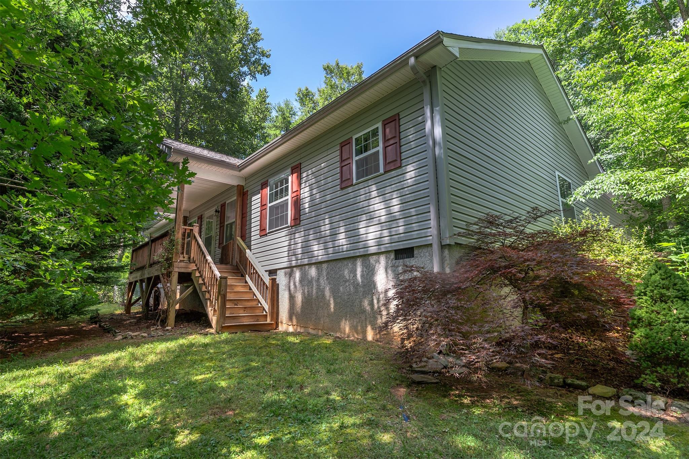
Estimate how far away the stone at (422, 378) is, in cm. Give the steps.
Edges: (408, 377), (438, 379)
Physical span ≈ 37.8 cm
Apparent span = √((438 − 408)² + (379 − 377)²) = 30 px
Focal length ≈ 330 px
Depth = focal length × physical span / apparent span = 330 × 37.8 / 30 = 415.8 cm
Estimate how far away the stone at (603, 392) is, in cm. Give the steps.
Edges: (588, 388), (615, 394)
Physical span ≈ 31.3 cm
Apparent span = √((615 − 588)² + (394 − 388)²) = 28 px
Depth = focal length × physical span / apparent span = 330 × 31.3 / 28 = 368.9 cm
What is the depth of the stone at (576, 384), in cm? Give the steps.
Edges: (564, 382), (588, 386)
Physical span ≈ 30.7 cm
Apparent span = √((588 − 564)² + (386 − 382)²) = 24 px
Depth = focal length × physical span / apparent span = 330 × 30.7 / 24 = 422.1 cm
